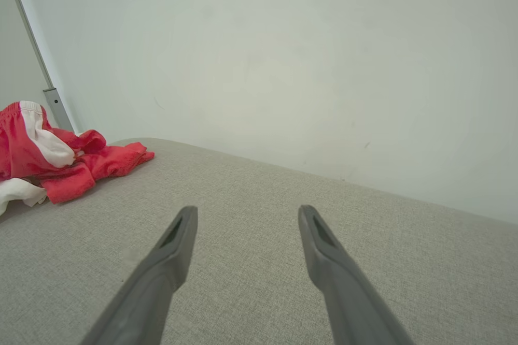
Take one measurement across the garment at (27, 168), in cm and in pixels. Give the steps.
Real span ≈ 12.2 cm
Opposite edges: (5, 108), (40, 202)
Apparent span = √((40 - 5)² + (202 - 108)²) = 100 px
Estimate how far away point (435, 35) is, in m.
0.349
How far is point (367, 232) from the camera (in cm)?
25.4
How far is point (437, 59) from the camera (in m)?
0.360
